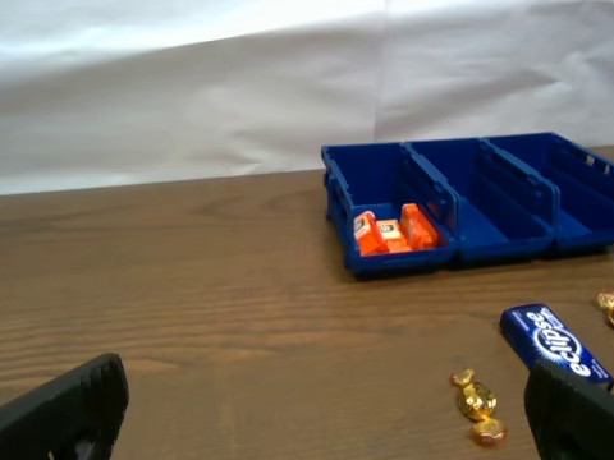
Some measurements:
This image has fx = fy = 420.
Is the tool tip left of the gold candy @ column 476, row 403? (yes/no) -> Yes.
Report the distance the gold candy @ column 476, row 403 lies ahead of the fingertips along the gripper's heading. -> 5.1 inches.
